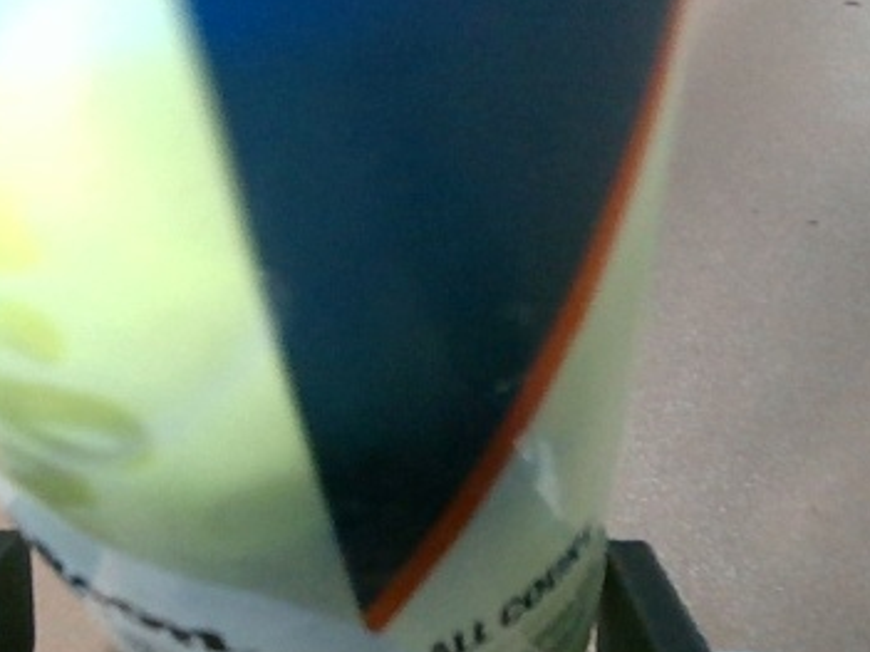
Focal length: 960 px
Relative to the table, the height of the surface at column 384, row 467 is 10.0 cm.
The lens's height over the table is 16.8 cm.
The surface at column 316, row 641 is 7.9 cm above the table.
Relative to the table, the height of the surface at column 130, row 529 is 9.8 cm.
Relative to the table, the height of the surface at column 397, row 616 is 7.8 cm.
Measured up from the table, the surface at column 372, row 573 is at 8.7 cm.
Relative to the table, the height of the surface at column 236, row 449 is 10.6 cm.
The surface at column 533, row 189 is 11.5 cm above the table.
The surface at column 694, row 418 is 0.0 cm above the table.
